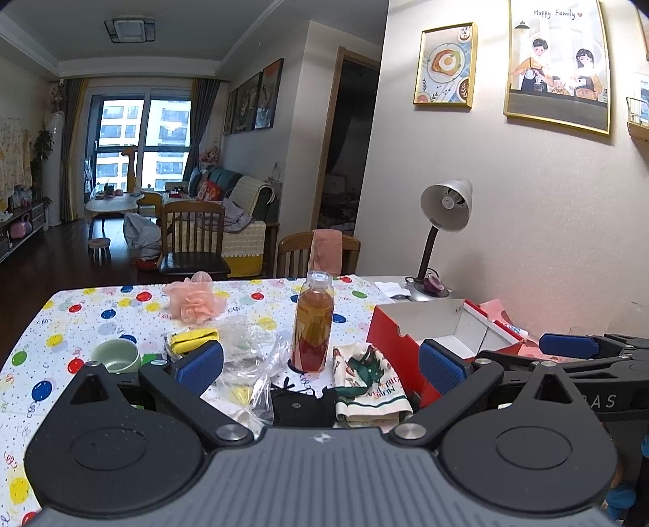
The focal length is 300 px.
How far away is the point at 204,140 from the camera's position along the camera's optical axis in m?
4.413

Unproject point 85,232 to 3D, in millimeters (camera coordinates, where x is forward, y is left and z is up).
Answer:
(3196, 3198, 514)

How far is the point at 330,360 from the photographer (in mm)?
596

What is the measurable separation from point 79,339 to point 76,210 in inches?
186.06

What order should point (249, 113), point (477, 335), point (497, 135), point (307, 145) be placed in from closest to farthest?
point (477, 335), point (497, 135), point (307, 145), point (249, 113)

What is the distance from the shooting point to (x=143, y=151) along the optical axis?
407.5 cm

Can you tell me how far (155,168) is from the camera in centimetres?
427.3

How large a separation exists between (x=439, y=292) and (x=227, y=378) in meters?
0.718

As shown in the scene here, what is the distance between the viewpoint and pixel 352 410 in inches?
17.02

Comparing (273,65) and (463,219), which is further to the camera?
(273,65)

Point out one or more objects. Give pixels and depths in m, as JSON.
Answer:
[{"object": "balloon-print tablecloth", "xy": [101, 307], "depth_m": 0.602}]

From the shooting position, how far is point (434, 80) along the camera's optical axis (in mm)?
1001

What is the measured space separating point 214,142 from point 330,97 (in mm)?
2962

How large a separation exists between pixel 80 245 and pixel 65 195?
146.3 centimetres

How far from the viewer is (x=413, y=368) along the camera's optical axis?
1.600 ft

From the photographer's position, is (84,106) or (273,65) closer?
(273,65)

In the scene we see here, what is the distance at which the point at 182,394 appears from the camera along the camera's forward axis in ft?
0.237

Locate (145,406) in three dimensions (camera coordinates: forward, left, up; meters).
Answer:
(0.083, 0.059, -0.046)
